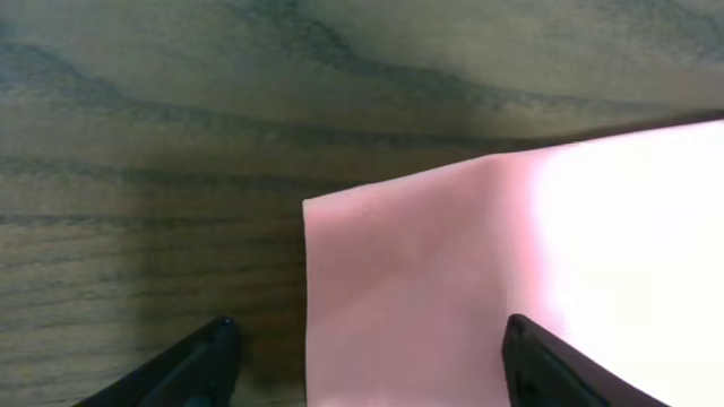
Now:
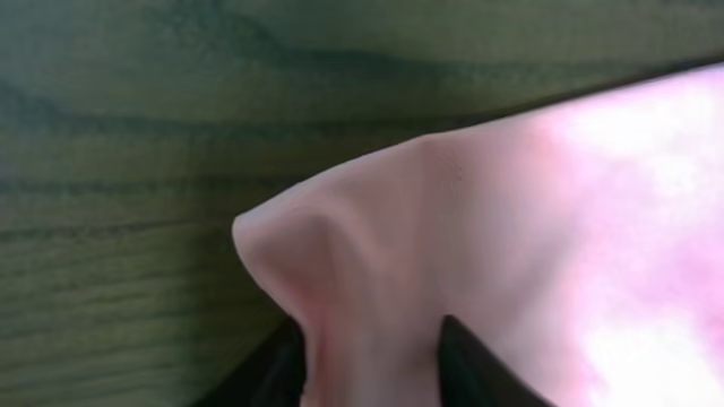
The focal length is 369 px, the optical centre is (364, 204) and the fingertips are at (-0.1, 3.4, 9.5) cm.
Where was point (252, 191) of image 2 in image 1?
[313, 191]
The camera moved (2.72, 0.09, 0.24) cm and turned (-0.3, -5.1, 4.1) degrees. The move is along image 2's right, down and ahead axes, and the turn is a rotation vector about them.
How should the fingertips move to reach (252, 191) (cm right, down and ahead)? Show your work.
Match in image 1: (313, 191)
Lens distortion: small
With the camera's turn undone = (313, 191) rotated by (0.3, 5.1, -4.1) degrees = (345, 192)
Disparity in x = 345 - 252 = 93 px
Pixels from centre = 345 - 364 = -19 px
Depth = (focal length * move right - pixels from centre * move ahead) / disparity = (369 * 2.72 - (-19) * 0.24) / 93 = (1003.68 - (-4.56)) / 93 = 1008.24 / 93 = 10.8 cm
Right of the camera = (x - centre x) * depth / focal length = (252 - 364) * 10.8 / 369 = -3.3 cm
Down from the camera = (y - centre y) * depth / focal length = (191 - 204) * 10.8 / 369 = -0.4 cm
Offset = (right, down, depth) - fingertips = (-3.3, -0.4, 10.8) - (-0.1, 3.4, 9.5) = (-3.2, -3.8, 1.3) cm
If I closed now, would that point be between the fingertips? no
